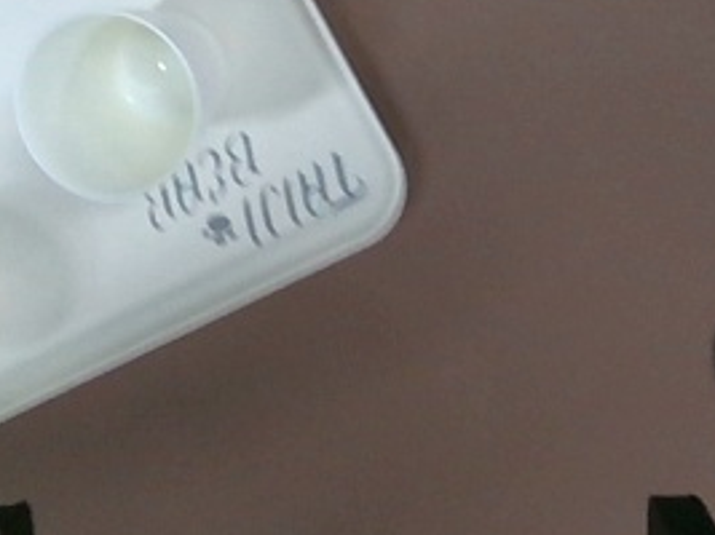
distance camera to point <301, 509> (centimetres): 56
point <360, 111> distance from point <392, 434> (centimetres): 17
real distance point <627, 359> to point <352, 196> (centimetres): 16
d(point <282, 54>, point <344, 100>) (centimetres): 4
depth reading for point <360, 111> (centimetres): 48
sensor-to-point <282, 54> distance (centimetres): 47
point <352, 196> distance to camera (centimetres): 49
